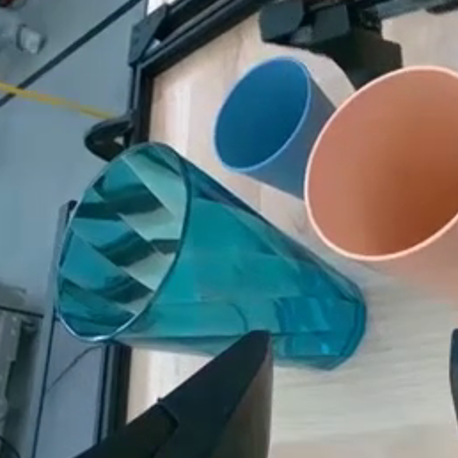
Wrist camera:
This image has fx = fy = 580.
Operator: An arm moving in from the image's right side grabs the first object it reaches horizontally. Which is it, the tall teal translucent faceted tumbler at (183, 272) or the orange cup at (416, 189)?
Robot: The orange cup
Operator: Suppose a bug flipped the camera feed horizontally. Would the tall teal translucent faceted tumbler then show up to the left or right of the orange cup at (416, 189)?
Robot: Right
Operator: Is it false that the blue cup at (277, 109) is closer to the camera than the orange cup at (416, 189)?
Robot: Yes
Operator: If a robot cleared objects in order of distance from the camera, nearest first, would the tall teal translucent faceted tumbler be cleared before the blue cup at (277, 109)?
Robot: Yes
